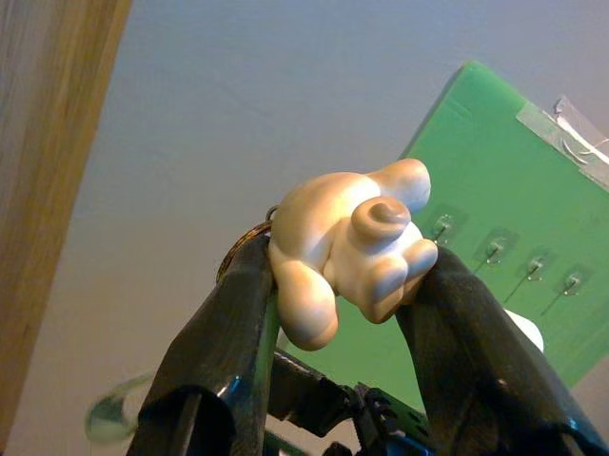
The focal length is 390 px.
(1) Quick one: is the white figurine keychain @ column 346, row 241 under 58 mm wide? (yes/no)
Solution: yes
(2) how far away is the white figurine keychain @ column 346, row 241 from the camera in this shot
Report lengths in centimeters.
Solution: Its depth is about 8.2 cm.
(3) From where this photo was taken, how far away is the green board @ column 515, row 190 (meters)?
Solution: Estimated at 0.448 m.
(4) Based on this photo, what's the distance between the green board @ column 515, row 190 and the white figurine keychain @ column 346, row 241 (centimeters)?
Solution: About 43.8 cm, straight-line.
